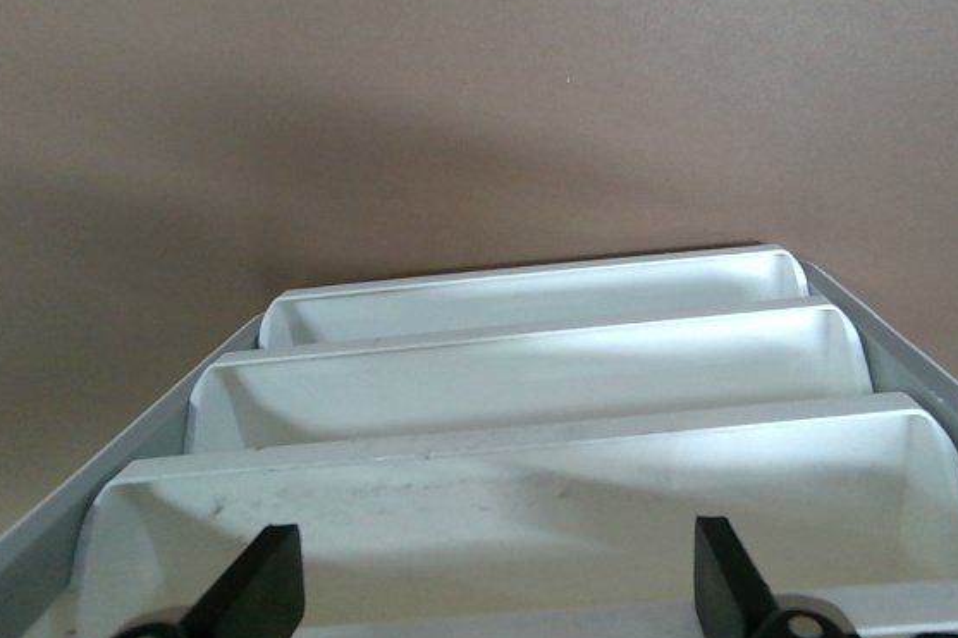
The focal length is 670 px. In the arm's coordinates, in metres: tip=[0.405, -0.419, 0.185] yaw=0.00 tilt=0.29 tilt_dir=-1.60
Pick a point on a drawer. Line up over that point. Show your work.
Drawer: at (523, 523)
Spot straight below the gripper: (510, 436)
Gap right in the picture ~ 0.004 m
Gap up in the picture ~ -0.026 m
Picture right, in the arm's axes = (cos(yaw), sin(yaw)) = (cos(0.00), sin(0.00)) = (1.000, 0.000)
Picture up, in the arm's axes = (-sin(yaw), cos(yaw)) = (0.000, 1.000)
Move = gap right * picture right + gap up * picture up = 0.004 * (1.000, 0.000) + (-0.026) * (0.000, 1.000) = (0.004, -0.026) m
Target = tip + move = (0.405, -0.419) + (0.004, -0.026) = (0.409, -0.445) m
Distance to move = sqrt(0.004**2 + (-0.026)**2) = 0.026 m
Lined up before the move (within 0.02 m)? 0.026 >= 0.02, so no
